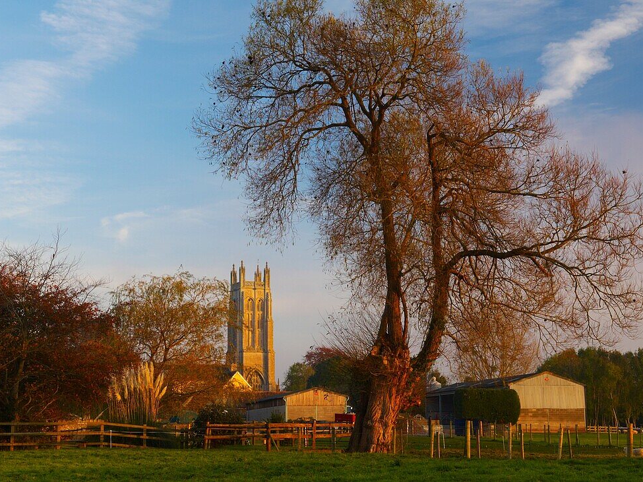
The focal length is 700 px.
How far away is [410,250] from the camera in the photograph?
18.4 m

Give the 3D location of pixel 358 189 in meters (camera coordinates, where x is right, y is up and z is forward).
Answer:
(1.00, 1.39, 18.92)

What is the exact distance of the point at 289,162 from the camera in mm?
19656

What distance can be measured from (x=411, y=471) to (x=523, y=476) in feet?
7.87

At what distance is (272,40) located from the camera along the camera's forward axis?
62.9 ft

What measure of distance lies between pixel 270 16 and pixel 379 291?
809cm

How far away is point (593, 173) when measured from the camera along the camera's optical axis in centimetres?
1794

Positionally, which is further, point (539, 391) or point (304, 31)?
point (539, 391)

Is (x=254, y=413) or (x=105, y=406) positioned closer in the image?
(x=105, y=406)

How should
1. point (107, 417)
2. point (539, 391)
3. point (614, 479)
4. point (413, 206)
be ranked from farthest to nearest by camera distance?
point (539, 391) → point (107, 417) → point (413, 206) → point (614, 479)

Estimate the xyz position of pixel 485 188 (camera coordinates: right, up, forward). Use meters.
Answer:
(4.33, 1.39, 18.55)

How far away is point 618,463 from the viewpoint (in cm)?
1642

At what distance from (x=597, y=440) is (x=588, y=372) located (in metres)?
38.4

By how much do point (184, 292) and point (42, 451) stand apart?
818 inches

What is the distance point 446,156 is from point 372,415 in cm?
766

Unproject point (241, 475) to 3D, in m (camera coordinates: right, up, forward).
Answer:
(-1.78, -5.24, 15.59)

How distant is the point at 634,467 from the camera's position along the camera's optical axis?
1562 centimetres

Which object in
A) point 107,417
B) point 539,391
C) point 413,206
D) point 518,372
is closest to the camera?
point 413,206

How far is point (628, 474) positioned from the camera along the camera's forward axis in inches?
569

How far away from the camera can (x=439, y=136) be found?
754 inches

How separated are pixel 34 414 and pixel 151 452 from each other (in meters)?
6.11

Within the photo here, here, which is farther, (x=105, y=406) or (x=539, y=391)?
(x=539, y=391)

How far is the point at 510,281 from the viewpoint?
18647 mm
